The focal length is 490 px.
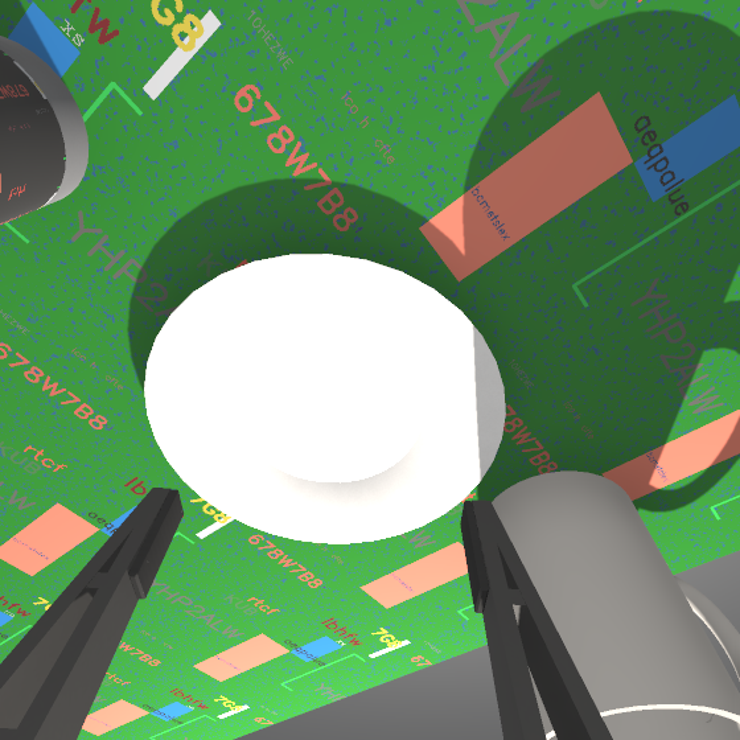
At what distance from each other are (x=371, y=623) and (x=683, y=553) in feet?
0.641

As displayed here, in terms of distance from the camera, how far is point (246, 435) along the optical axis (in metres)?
0.239

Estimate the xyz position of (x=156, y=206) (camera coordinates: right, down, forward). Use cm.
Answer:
(-8.1, -6.2, 18.6)

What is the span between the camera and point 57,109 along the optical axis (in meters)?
0.158

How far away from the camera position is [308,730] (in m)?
2.061

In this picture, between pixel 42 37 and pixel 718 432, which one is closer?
pixel 42 37

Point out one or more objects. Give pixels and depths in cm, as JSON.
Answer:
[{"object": "plate", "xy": [325, 398], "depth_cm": 22.6}, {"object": "mug", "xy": [623, 611], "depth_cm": 18.7}]

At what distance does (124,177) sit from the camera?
180 mm

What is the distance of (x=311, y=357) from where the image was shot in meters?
0.214

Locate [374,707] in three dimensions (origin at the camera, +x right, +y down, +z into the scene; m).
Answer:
(0.018, 1.337, 1.941)

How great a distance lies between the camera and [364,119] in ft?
0.551

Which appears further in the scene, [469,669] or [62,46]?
[469,669]

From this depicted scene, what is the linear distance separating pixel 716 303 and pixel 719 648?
6.664 feet

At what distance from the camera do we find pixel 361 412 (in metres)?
0.230

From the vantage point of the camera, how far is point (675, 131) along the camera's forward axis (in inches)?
6.59

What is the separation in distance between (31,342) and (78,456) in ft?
0.221

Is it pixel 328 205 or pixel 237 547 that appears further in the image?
pixel 237 547

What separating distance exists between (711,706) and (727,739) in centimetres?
5.2
